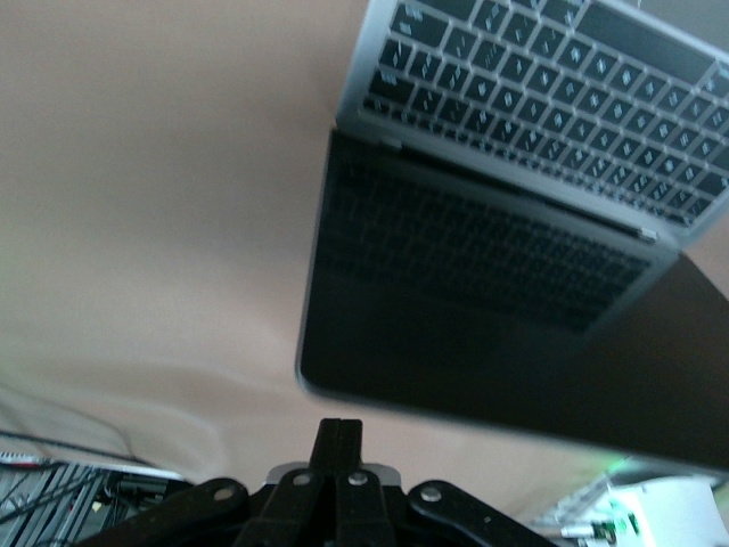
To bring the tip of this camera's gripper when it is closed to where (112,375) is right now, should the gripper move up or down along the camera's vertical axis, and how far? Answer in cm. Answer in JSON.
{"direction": "down", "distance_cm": 3.7}

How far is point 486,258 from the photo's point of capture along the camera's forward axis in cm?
23.6

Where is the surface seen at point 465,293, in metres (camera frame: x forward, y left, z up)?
(0.202, -0.044, -0.007)

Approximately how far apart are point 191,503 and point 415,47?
0.829 ft

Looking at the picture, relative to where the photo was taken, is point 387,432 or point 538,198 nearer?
point 538,198

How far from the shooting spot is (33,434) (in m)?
0.515

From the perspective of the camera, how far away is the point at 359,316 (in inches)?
6.50

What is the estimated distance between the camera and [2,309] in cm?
38.7

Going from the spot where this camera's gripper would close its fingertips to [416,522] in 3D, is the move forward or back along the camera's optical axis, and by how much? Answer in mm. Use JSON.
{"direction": "back", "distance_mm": 58}

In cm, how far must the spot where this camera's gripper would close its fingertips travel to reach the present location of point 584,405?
9.6

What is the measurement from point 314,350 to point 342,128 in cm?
18.9

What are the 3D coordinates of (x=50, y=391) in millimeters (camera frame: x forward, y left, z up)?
(463, 336, -120)

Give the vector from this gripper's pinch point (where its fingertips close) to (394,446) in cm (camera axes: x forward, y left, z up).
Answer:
(38.3, -4.3, -14.6)

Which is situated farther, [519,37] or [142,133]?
[142,133]

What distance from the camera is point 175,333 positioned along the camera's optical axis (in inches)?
16.13

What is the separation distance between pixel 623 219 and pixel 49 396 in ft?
1.899

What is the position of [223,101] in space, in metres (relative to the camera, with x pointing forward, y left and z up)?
(0.278, 0.091, 0.112)

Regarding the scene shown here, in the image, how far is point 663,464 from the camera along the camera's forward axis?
165 millimetres

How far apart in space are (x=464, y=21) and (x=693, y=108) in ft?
0.539

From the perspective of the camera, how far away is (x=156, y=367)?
17.32 inches

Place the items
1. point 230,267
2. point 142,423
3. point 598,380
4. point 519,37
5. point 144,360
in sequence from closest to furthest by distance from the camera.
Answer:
point 598,380 → point 519,37 → point 230,267 → point 144,360 → point 142,423

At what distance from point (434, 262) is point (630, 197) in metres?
0.205

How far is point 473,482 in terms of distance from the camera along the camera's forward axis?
620 mm

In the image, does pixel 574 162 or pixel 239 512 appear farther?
pixel 574 162

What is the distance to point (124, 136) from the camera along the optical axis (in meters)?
0.291

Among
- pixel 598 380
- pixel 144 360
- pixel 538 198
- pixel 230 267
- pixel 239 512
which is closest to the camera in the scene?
pixel 239 512

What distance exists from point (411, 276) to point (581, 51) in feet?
0.599
